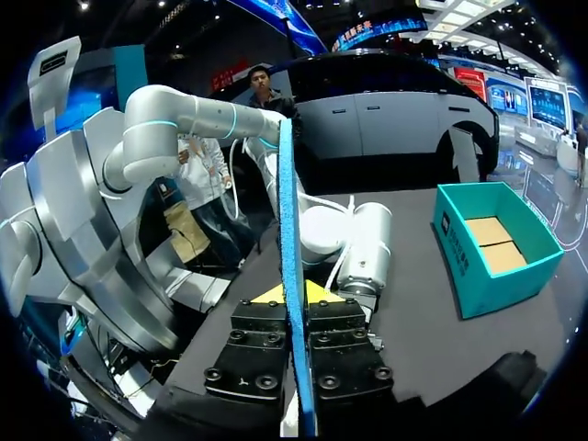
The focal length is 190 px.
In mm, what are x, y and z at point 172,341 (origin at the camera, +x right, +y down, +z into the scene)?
(-491, 503, 513)

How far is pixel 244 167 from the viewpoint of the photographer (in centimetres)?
313.3

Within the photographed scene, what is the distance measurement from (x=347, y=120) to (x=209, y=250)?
216.1 centimetres

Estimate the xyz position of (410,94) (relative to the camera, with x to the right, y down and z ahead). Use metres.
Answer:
(1.353, -1.430, 1.758)

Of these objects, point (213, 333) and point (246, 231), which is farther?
point (246, 231)

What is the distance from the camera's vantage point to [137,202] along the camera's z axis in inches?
18.14

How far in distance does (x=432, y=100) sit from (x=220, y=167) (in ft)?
8.18

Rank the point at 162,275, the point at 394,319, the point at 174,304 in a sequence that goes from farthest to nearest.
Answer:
the point at 162,275 > the point at 174,304 > the point at 394,319

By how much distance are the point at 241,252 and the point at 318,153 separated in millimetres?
1648

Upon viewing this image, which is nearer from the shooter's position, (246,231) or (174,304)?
(174,304)

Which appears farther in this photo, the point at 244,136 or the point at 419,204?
the point at 419,204

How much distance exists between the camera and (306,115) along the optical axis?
232.4 cm

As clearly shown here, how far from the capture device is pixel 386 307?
0.36 meters

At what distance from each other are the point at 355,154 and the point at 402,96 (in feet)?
3.38

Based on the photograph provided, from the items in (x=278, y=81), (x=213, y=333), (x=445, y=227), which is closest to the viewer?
(x=213, y=333)

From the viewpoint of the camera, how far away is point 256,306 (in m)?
0.09

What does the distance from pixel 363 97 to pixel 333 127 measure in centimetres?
56.2

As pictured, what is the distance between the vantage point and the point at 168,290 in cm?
86.4

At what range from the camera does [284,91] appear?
7.398ft

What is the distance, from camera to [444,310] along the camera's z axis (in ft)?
0.96

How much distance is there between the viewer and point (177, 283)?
2.912 ft

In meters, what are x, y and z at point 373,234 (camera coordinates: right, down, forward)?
(0.146, 0.044, 0.359)

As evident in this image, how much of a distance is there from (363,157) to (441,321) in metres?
2.38
